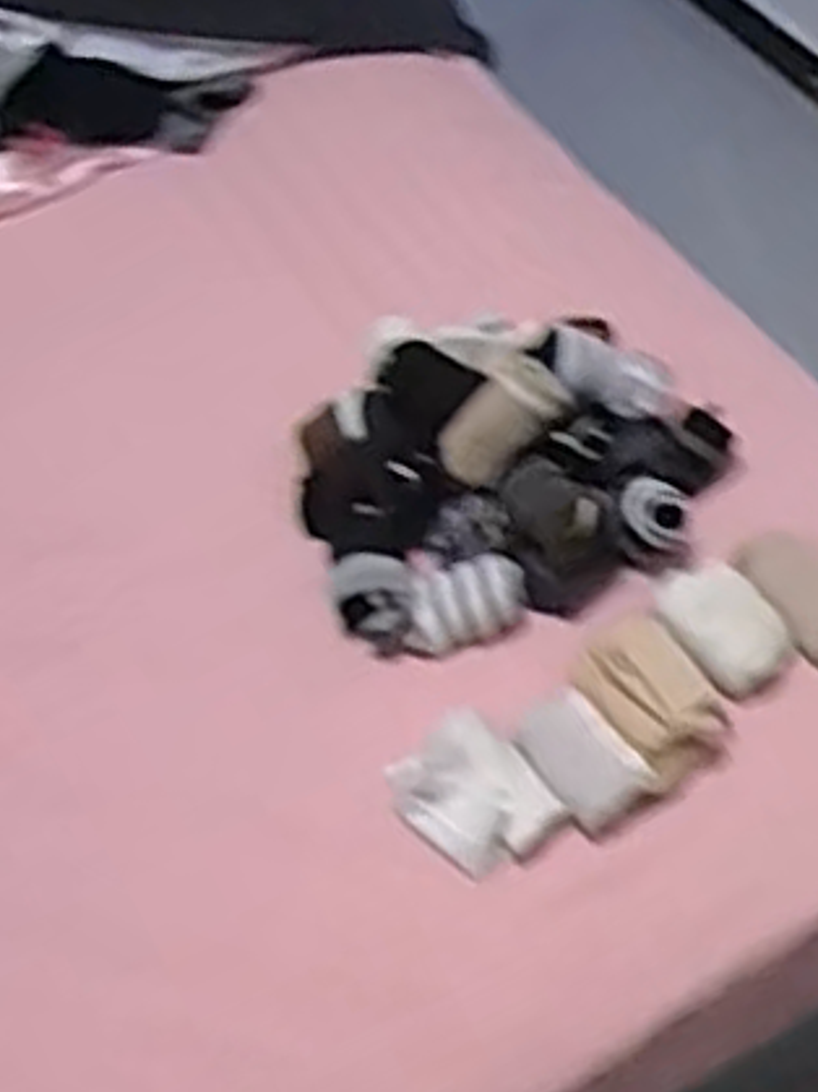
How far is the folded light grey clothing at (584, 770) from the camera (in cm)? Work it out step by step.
Endpoints: (537, 701), (628, 813)
Physical span ≈ 10.1 cm
Span in pixels = √((628 - 537)² + (813 - 701)²) = 144 px
Focal length ≈ 1490 px
Distance from the camera = focal length × physical span / span in pixels = 1490 × 10.1 / 144 = 104.5 cm
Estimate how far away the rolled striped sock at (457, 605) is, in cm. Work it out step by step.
Endpoints: (405, 641), (526, 597)
Physical span ≈ 9.8 cm
Span in pixels = √((526 - 405)² + (641 - 597)²) = 129 px
Distance from the camera = focal length × physical span / span in pixels = 1490 × 9.8 / 129 = 113.2 cm
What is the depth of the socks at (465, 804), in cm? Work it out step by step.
Endpoints: (427, 736), (528, 856)
Physical span ≈ 11.0 cm
Span in pixels = √((528 - 427)² + (856 - 736)²) = 157 px
Distance from the camera = focal length × physical span / span in pixels = 1490 × 11.0 / 157 = 104.4 cm
